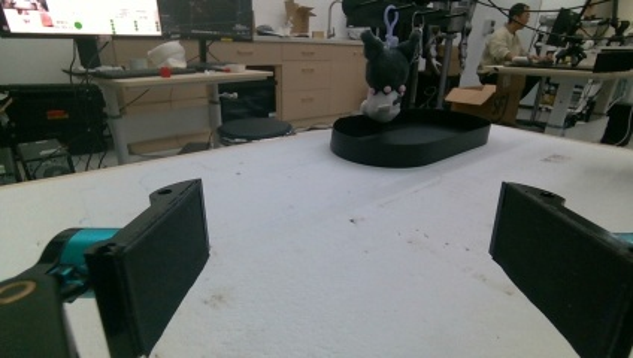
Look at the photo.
Depth reading at point [414, 181]? Measure in mm. No need to be exact. Write numbers in words.
=> three hundred fifty-seven millimetres
the depth at the plush toy at [384, 73]? Measure in mm. No need to be exact. Write numbers in words.
=> four hundred sixty-eight millimetres
how about the person at [506, 41], is it farther than 3900 millimetres from the camera
=> no
I need the actual distance from the plush toy at [384, 73] to the person at [506, 41], not the on-screen one. Measure in mm. No need to be exact. Write numbers in words.
=> two thousand seven hundred fifty-eight millimetres
which is deeper point [591, 214] or point [39, 72]
=> point [39, 72]
From the camera, how far is point [294, 21]? Measure in mm. No need to be exact. Write numbers in words.
=> two thousand nine hundred seventy-four millimetres
Guess how far point [311, 294] is from the lens. Measure in mm. No need to be exact. Write numbers in words.
=> one hundred ninety millimetres
